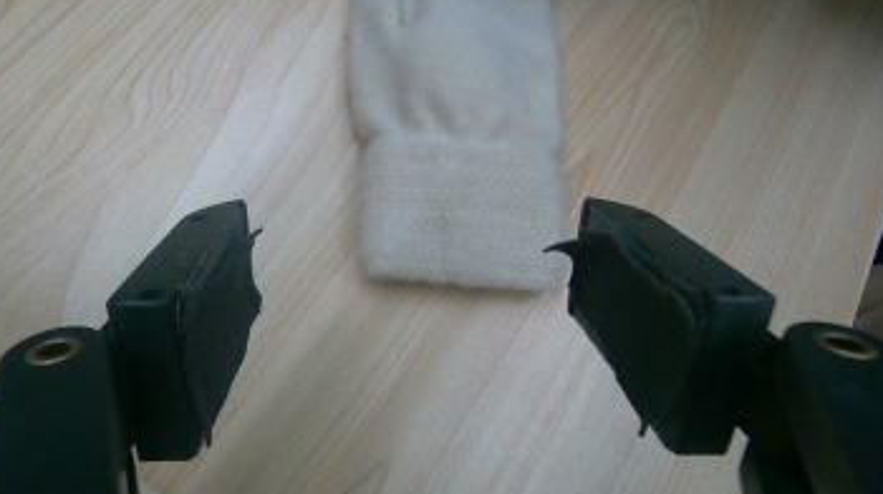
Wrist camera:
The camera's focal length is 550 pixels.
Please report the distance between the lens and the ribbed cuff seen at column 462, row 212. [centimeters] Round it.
19 centimeters.
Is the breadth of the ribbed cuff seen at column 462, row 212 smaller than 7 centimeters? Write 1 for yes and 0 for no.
1
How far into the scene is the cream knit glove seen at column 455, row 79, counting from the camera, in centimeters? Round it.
20 centimeters.
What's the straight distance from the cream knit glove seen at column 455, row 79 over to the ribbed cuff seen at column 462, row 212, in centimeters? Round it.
5 centimeters.
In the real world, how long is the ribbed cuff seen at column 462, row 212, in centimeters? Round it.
7 centimeters.
